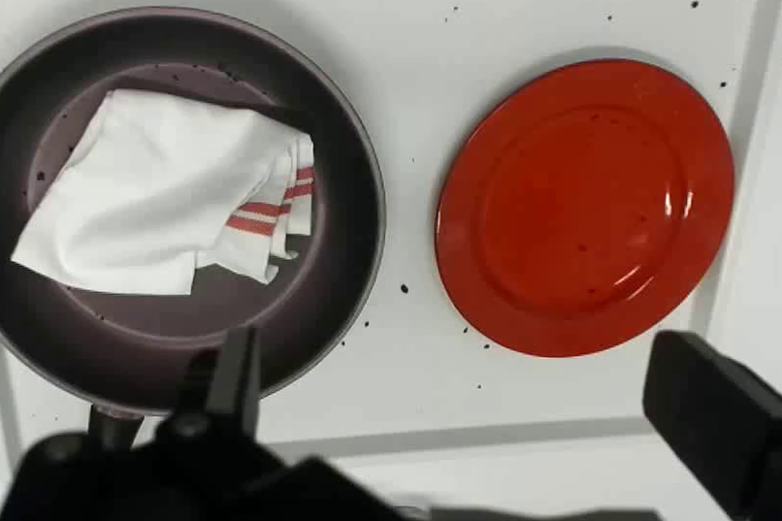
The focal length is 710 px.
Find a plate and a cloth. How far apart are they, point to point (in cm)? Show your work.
Plate: at (582, 226), depth ~ 61.2 cm
Cloth: at (150, 197), depth ~ 53.9 cm
Gap across the image ~ 35.4 cm
Depth gap = 61.2 - 53.9 = 7.3 cm
Straight-line distance = sqrt(gap across the image**2 + depth gap**2) = sqrt(35.4**2 + 7.3**2) = 36.1 cm
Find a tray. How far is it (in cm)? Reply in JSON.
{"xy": [413, 71], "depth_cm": 55.2}
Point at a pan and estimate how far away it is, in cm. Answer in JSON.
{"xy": [159, 320], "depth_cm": 59.5}
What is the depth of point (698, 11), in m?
0.56
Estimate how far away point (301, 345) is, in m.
0.58
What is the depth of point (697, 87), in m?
0.58
